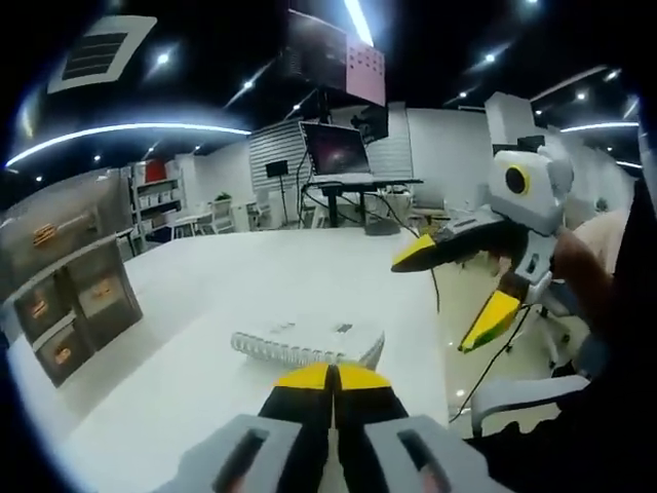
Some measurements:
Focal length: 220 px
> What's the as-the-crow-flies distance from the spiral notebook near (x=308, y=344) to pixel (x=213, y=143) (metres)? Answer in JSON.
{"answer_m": 6.205}
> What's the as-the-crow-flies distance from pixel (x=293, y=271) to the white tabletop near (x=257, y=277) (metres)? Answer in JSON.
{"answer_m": 0.066}
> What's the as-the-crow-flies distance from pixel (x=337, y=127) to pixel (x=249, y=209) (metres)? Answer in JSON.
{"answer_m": 3.721}
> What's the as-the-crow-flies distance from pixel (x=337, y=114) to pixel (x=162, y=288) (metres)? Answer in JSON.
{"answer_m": 5.025}
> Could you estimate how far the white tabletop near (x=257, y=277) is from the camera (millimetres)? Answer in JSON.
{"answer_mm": 368}
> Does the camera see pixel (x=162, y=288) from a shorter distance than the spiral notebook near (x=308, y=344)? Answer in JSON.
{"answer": false}
